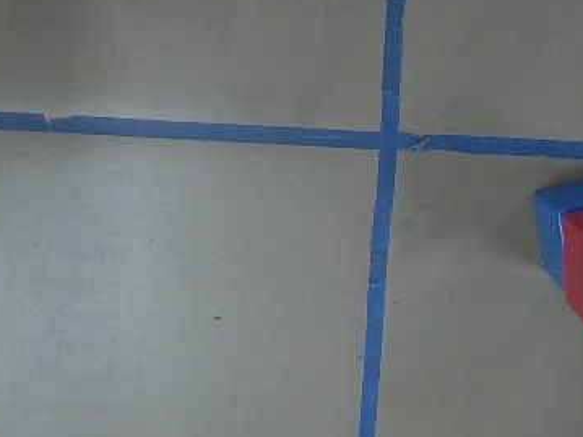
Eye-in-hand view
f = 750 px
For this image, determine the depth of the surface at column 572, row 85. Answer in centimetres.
40.7 centimetres from the camera.
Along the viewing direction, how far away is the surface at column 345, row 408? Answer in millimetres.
About 460 millimetres.
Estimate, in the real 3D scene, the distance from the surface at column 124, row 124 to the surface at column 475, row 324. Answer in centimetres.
Best guess: 23.4 centimetres.
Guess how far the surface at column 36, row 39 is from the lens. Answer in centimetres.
It's roughly 42.1 centimetres from the lens.
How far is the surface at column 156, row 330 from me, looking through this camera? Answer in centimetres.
About 45.6 centimetres from the camera.
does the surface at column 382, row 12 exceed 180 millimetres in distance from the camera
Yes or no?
yes
